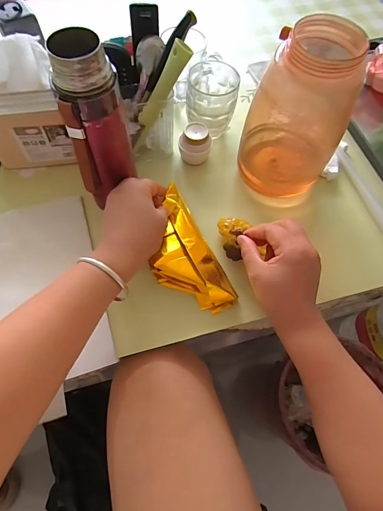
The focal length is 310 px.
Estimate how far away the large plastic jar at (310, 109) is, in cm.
38.6
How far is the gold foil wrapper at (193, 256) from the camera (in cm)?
40.4
